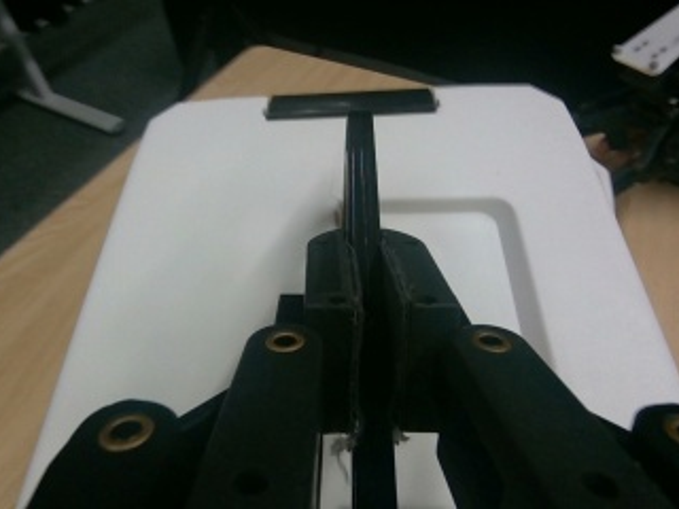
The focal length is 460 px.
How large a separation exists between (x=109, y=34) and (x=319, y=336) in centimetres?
239.4

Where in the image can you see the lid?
[219, 236]

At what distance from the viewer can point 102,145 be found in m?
1.506

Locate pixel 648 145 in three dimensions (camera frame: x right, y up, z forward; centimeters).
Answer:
(26.4, 9.4, 40.5)

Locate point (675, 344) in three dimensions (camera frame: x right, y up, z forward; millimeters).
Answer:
(261, -70, 369)

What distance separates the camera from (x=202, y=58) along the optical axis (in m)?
1.548

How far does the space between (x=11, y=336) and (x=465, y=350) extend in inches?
16.84

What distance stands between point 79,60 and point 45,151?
23.75 inches

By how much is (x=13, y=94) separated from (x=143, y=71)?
0.500 m

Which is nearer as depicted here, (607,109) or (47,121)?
(607,109)

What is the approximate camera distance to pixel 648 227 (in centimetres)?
44.3

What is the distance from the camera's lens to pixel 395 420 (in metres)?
0.084

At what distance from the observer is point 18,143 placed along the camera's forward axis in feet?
4.980

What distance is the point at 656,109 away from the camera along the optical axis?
40.8cm

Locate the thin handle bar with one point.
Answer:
(357, 160)

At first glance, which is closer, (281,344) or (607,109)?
(281,344)

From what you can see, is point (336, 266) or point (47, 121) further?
point (47, 121)

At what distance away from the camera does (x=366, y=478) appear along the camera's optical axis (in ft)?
0.264

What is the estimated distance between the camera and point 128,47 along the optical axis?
1915 mm
